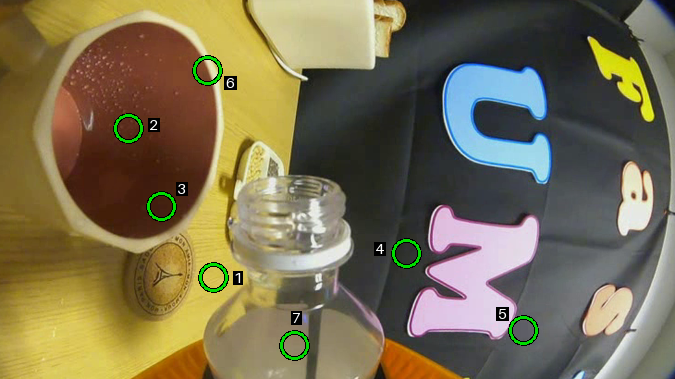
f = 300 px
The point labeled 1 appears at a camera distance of 0.304 m.
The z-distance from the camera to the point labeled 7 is 0.081 m.
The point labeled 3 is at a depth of 0.096 m.
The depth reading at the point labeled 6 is 0.095 m.
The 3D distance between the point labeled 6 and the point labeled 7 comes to 0.111 m.
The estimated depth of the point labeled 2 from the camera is 0.105 m.
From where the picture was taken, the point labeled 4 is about 0.655 m away.
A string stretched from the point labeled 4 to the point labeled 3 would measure 0.620 m.
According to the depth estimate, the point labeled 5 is 0.641 m from the camera.
